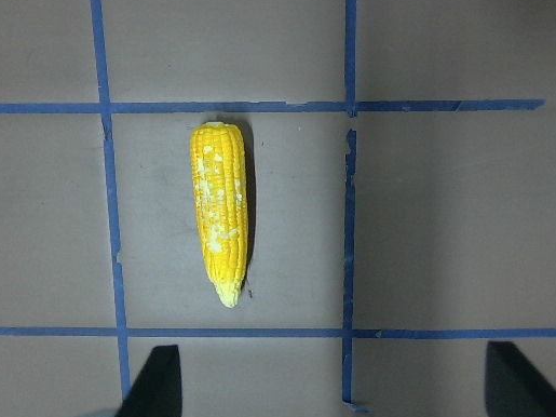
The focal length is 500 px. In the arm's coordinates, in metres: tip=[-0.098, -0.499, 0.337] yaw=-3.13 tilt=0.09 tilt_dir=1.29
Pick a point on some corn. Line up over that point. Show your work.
Corn: at (216, 144)
Spot straight below the gripper: (311, 167)
Offset right in the picture ~ -0.086 m
Offset up in the picture ~ 0.030 m
Picture right, in the arm's axes = (cos(yaw), sin(yaw)) = (cos(-3.13), sin(-3.13)) = (-1.000, -0.012)
Picture up, in the arm's axes = (-sin(yaw), cos(yaw)) = (0.012, -1.000)
Move = offset right * picture right + offset up * picture up = -0.086 * (-1.000, -0.012) + 0.030 * (0.012, -1.000) = (0.086, -0.029) m
Target = tip + move = (-0.098, -0.499) + (0.086, -0.029) = (-0.012, -0.528) m
Length of the move = sqrt(0.086**2 + (-0.029)**2) = 0.091 m
Already lined up (within 0.02 m)? 0.091 >= 0.02, so no
